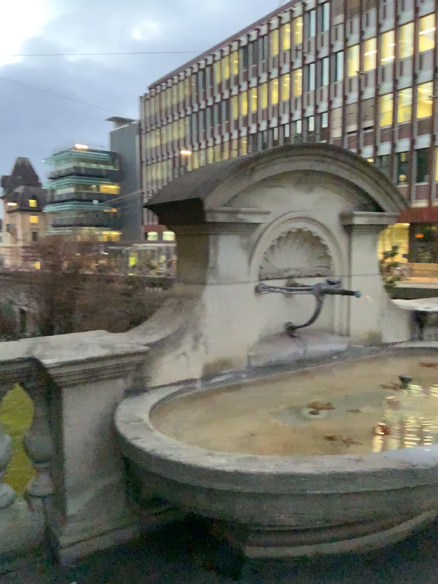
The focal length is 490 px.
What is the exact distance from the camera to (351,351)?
3.63 meters

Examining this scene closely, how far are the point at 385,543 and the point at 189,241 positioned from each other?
6.38 feet

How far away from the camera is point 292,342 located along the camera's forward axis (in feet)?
11.0

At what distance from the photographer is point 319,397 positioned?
11.6ft

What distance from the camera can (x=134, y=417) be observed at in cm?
220

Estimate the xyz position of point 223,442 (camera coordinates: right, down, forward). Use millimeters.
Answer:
(34, 969, 3004)

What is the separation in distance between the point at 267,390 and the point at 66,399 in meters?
1.36

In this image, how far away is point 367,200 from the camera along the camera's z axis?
3.52m

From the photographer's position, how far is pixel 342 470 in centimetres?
179

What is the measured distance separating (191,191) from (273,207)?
65 centimetres

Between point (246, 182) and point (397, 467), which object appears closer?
point (397, 467)

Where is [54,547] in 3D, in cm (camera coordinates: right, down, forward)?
(-81, 131, 243)

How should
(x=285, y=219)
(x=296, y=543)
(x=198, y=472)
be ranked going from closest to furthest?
(x=198, y=472) → (x=296, y=543) → (x=285, y=219)

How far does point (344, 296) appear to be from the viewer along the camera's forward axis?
3.56 metres

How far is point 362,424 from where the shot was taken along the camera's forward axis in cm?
376

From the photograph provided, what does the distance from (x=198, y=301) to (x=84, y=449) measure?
1.01 m

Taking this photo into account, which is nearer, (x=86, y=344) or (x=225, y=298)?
(x=86, y=344)

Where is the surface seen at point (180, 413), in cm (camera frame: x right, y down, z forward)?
(-22, 74, 281)

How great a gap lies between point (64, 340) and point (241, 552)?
1424 millimetres

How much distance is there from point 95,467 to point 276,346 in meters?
1.37

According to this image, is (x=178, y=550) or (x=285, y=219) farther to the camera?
(x=285, y=219)

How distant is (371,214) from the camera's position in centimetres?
356

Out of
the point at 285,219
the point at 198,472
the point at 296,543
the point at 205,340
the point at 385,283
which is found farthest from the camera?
the point at 385,283
